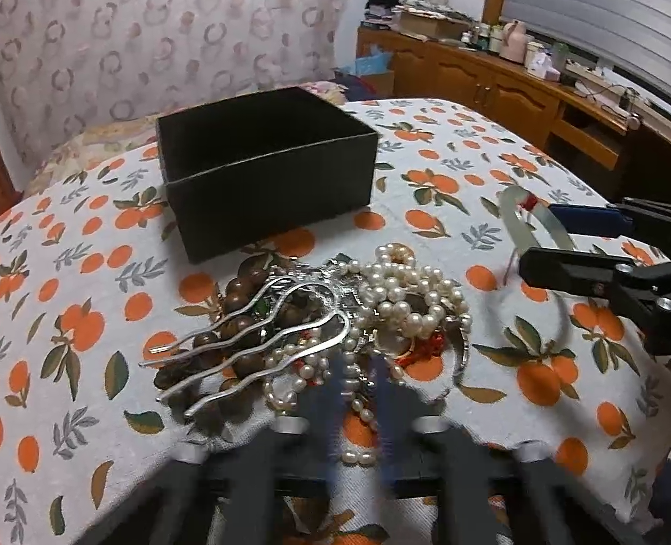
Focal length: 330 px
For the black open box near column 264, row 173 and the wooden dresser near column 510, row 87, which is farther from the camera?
the wooden dresser
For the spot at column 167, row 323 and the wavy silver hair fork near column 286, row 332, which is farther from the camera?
the spot at column 167, row 323
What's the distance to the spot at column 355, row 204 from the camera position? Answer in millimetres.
roughly 221 mm
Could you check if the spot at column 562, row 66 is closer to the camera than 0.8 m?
no
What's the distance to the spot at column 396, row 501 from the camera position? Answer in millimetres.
roughly 104 mm
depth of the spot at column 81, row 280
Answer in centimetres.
roughly 17.4 cm
